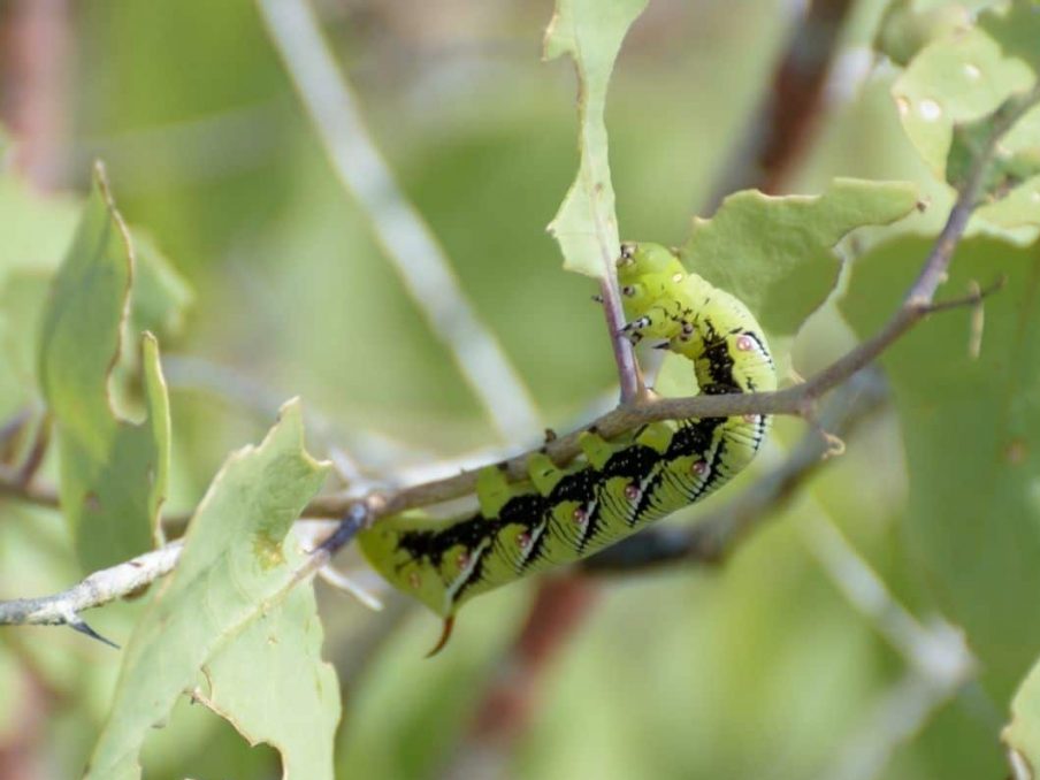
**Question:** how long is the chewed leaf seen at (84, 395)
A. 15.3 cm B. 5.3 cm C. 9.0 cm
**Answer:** B

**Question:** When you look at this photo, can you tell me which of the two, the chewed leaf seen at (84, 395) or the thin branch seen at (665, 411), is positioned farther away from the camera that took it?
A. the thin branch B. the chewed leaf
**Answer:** B

